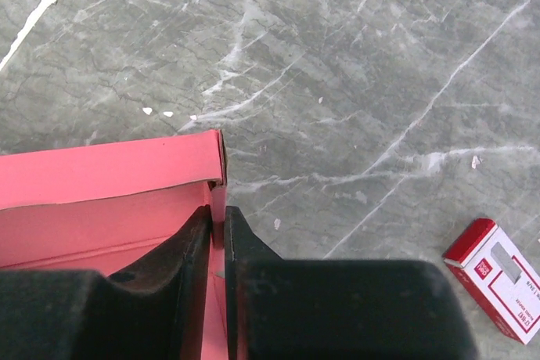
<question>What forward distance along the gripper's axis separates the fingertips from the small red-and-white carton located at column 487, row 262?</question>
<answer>The small red-and-white carton located at column 487, row 262 lies ahead of the gripper tips, along the gripper axis, by 7 mm.</answer>
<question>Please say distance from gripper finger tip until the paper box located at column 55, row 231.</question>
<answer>The paper box located at column 55, row 231 sits 80 mm from the gripper's fingertips.</answer>
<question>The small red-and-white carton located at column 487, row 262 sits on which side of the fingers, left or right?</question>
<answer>In this image, the small red-and-white carton located at column 487, row 262 sits on the gripper's right.</answer>
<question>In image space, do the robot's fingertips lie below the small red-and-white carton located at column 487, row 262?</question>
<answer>No.</answer>
